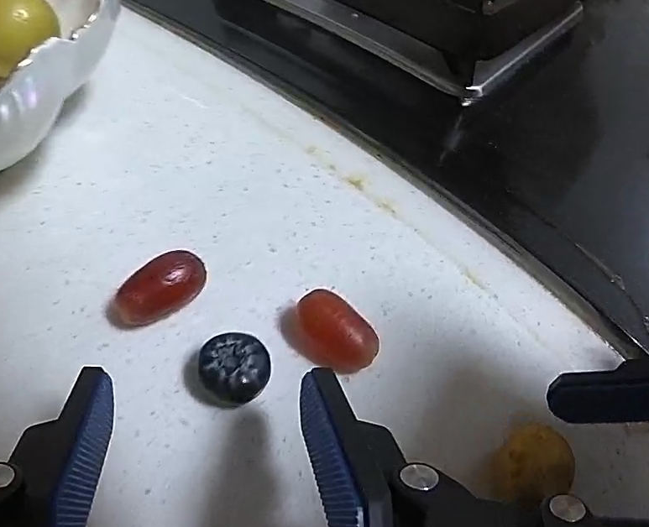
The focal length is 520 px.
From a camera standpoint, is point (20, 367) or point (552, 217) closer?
point (20, 367)

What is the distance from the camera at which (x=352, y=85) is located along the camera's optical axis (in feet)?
0.79

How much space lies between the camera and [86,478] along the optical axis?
0.283 feet

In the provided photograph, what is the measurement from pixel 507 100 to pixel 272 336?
17.4 centimetres

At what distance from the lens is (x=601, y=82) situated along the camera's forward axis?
273mm

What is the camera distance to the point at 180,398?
0.15 metres

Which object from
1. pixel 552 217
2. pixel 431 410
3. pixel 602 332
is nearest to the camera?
pixel 431 410

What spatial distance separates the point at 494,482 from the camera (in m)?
0.14

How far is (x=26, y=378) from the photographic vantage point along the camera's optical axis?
0.15m

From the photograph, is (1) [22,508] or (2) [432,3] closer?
(1) [22,508]

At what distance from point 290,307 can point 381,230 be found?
48mm

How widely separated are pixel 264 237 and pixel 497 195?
3.83 inches

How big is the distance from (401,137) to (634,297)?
0.12 metres

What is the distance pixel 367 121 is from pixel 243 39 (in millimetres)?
91

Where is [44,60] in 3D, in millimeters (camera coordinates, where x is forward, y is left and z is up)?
(141, 89, 68)

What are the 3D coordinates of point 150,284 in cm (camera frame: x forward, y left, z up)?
(15.7, 5.5, -0.7)

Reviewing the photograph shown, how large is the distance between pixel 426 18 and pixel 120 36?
176mm

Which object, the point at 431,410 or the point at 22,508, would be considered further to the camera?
the point at 431,410

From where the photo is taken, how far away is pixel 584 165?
0.733 ft

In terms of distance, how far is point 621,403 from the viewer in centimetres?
13.2

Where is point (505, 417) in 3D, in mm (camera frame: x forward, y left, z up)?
(157, -61, -49)

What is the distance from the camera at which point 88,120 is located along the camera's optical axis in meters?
0.22

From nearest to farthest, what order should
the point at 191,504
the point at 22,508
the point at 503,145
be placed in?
1. the point at 22,508
2. the point at 191,504
3. the point at 503,145
